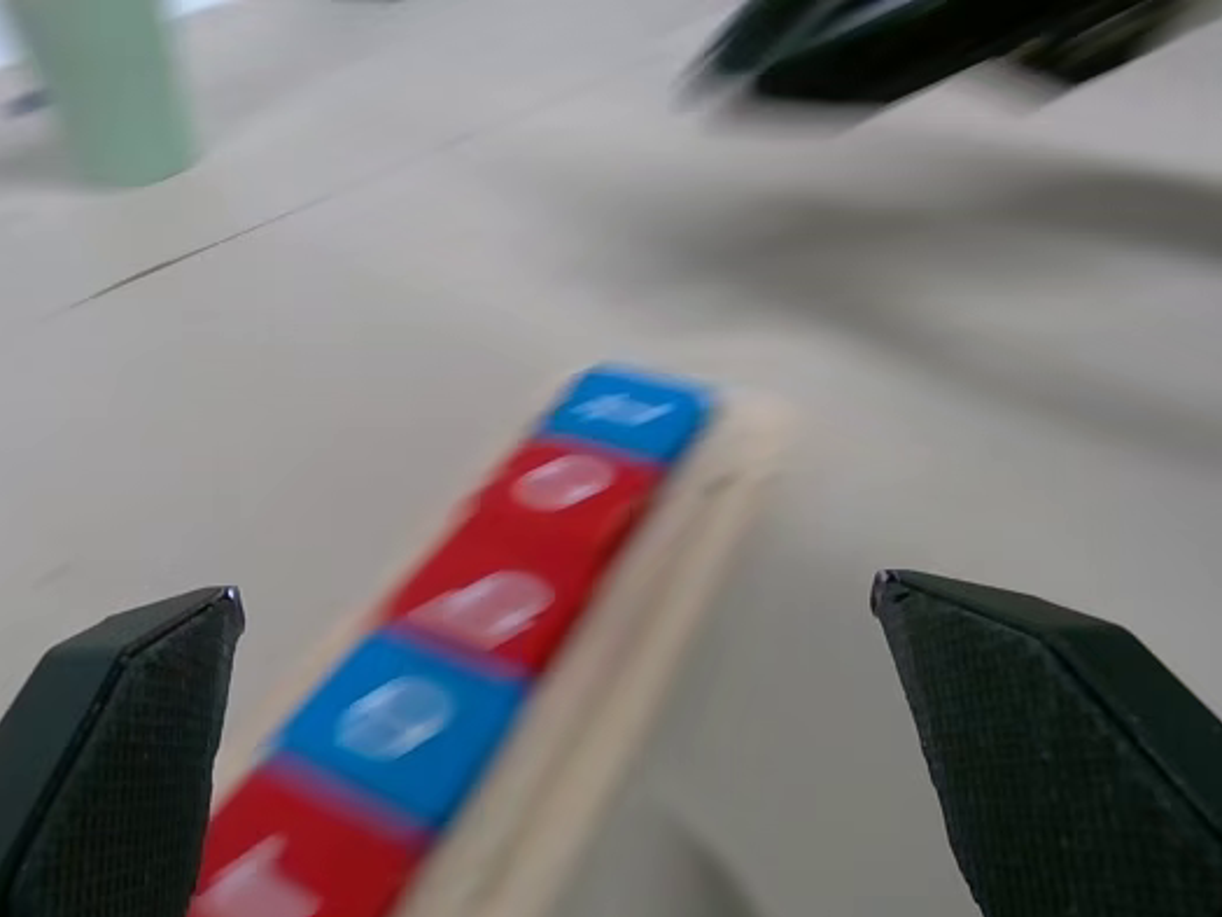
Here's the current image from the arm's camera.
- How far is the blue block at x=404, y=722 to the red tile at x=302, y=876?
- approximately 3.0 centimetres
- Distance of the red tile at x=302, y=876 from the lens?
- approximately 13.0 centimetres
- How far back from the lens is the blue block at x=404, y=722?
- approximately 14.9 centimetres
